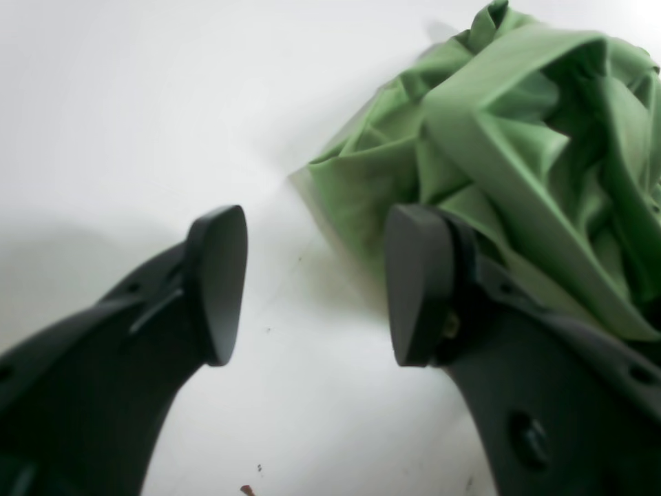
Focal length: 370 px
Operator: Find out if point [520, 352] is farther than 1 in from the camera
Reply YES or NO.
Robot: YES
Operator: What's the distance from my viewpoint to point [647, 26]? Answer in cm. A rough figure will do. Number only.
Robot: 34
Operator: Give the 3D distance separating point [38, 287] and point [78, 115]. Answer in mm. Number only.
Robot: 87
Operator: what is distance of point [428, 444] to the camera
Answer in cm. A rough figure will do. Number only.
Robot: 21
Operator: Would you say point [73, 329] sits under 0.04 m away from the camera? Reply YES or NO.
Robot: NO
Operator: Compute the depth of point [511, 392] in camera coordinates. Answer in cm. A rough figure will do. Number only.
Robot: 7
